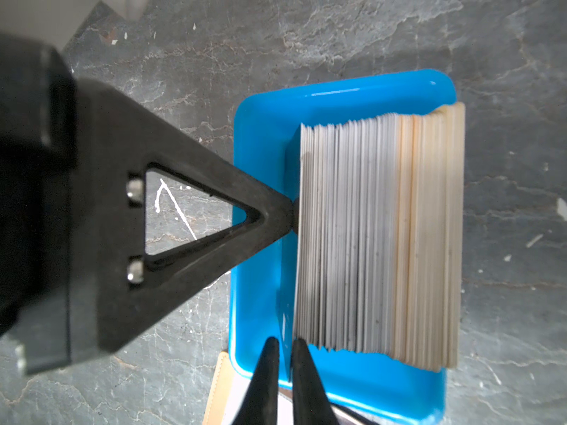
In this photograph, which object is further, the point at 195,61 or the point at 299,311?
the point at 195,61

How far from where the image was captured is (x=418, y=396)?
9.4 centimetres

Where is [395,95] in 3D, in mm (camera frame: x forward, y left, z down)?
(100, -47, -46)

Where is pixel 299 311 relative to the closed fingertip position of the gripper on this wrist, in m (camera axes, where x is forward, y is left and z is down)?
(0.005, -0.007, -0.012)

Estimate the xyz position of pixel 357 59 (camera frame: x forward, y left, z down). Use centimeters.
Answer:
(14.0, -4.4, -8.4)

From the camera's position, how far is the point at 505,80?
11.6cm

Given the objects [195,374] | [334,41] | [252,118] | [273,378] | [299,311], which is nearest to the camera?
[273,378]

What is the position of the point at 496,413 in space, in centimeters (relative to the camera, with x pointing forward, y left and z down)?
(11.8, -10.7, 9.4)

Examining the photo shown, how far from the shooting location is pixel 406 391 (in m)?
0.097

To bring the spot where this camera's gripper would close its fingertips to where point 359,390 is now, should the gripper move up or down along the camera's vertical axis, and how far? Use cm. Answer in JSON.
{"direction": "down", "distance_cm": 2.2}

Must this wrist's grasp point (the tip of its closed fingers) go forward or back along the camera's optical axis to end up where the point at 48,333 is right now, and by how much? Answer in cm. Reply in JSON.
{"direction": "back", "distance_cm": 3.9}

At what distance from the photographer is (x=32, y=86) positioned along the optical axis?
0.045 meters

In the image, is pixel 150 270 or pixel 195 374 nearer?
pixel 150 270

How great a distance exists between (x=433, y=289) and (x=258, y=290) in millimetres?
81

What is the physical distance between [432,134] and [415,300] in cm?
5.7

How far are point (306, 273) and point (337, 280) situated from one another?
1.3 centimetres

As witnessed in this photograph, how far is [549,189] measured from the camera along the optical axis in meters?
0.111

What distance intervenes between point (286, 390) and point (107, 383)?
181mm

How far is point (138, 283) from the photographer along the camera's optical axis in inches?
2.68

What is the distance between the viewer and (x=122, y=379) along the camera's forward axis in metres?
0.209

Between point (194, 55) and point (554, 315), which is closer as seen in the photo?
point (554, 315)

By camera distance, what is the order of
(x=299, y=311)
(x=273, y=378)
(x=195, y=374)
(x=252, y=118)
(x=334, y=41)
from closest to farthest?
1. (x=273, y=378)
2. (x=299, y=311)
3. (x=252, y=118)
4. (x=334, y=41)
5. (x=195, y=374)

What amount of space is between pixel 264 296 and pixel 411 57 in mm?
147

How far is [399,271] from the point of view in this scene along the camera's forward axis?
88 mm

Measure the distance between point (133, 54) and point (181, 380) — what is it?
0.831 feet

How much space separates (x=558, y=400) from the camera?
0.110 m

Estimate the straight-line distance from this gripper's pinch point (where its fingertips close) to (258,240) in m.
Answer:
0.041
